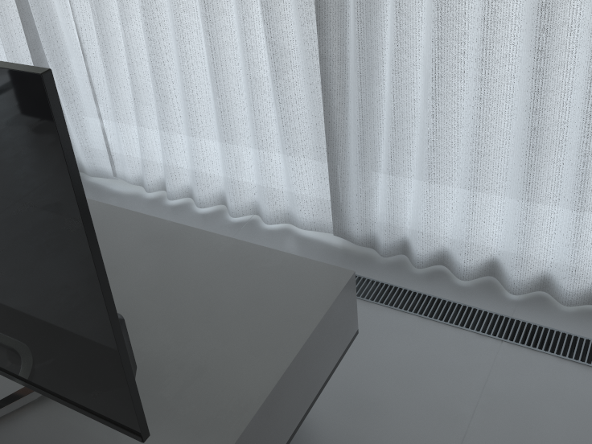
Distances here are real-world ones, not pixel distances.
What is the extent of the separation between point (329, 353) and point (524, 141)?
86 cm

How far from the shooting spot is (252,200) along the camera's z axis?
2.82 meters

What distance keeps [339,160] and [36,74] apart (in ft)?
5.39

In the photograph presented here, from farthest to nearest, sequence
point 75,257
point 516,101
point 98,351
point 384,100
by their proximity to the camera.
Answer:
point 384,100 > point 516,101 > point 98,351 > point 75,257

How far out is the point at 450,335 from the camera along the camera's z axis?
88.8 inches

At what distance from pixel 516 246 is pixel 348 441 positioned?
0.80 meters

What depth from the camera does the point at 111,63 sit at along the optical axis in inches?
107

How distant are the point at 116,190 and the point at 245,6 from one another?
1.19 m

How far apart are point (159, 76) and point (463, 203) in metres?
1.21

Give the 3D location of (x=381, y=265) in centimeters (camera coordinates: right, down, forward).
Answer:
(30, 15, 256)

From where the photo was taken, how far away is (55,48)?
285 centimetres

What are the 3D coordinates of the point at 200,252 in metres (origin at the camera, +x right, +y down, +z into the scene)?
(-0.25, 0.08, 1.86)

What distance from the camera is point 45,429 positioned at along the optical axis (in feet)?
4.67

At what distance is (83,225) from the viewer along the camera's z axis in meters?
1.01

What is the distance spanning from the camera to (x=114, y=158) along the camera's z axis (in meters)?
3.07

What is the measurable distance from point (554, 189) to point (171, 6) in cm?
140

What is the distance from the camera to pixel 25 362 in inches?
53.2

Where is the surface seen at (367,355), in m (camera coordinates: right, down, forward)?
(0.22, 0.40, 2.22)

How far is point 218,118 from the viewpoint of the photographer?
259 cm

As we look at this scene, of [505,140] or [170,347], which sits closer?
[170,347]

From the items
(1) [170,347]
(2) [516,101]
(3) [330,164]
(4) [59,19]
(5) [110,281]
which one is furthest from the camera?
(4) [59,19]

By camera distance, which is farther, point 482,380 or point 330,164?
point 330,164

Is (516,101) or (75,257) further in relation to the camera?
(516,101)
